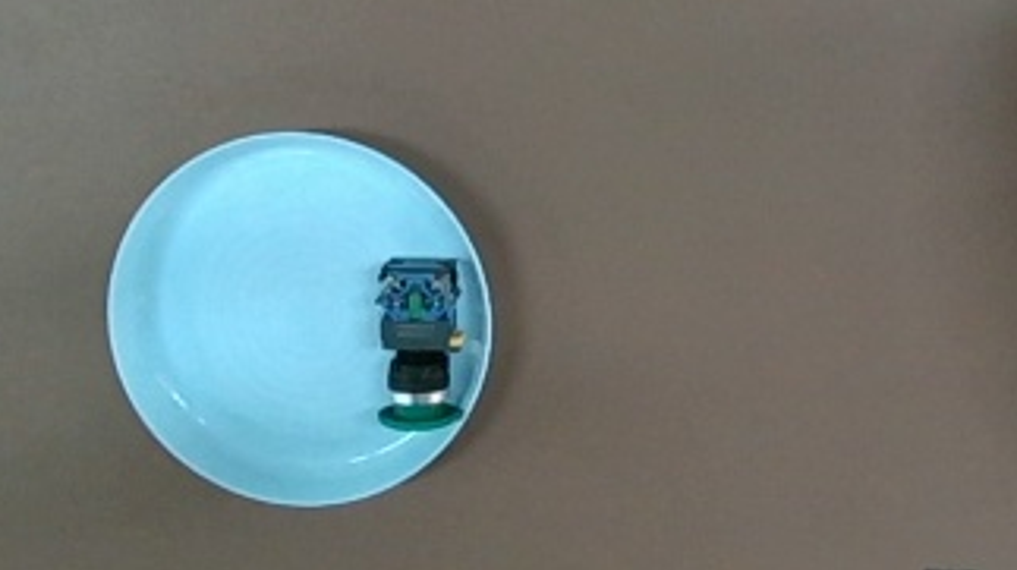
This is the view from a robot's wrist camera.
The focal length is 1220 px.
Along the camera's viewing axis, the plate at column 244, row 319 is 23.4 inches out.
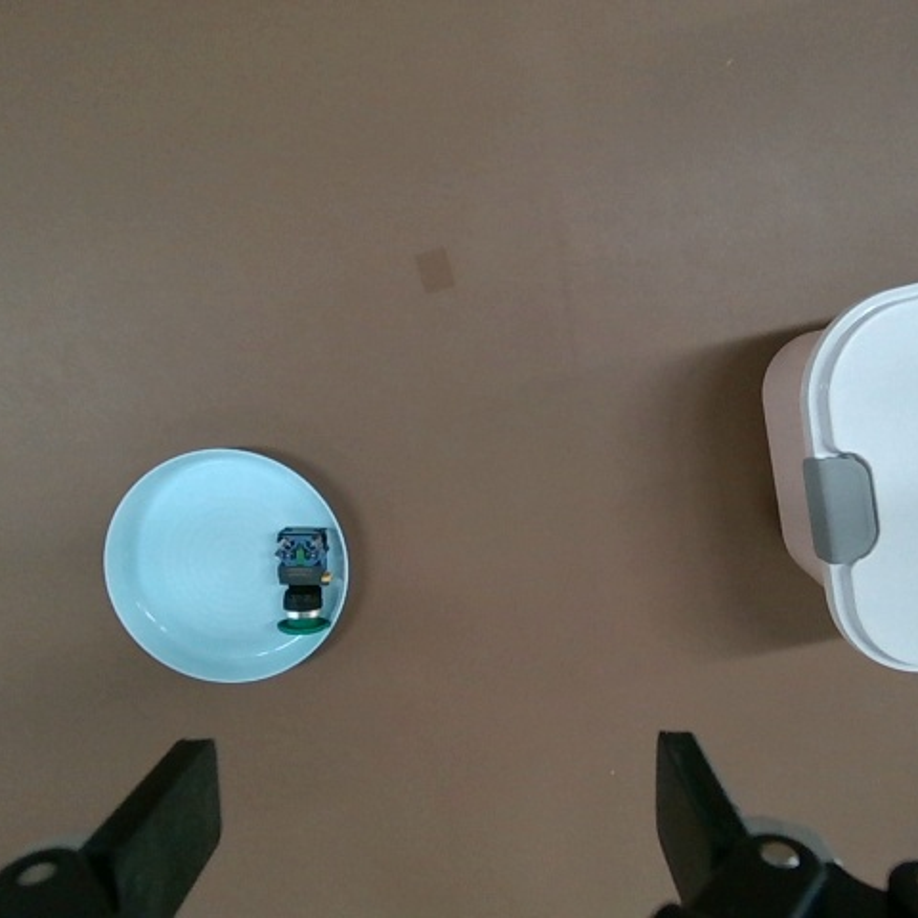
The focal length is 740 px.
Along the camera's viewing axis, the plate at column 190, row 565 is 22.6 inches out.
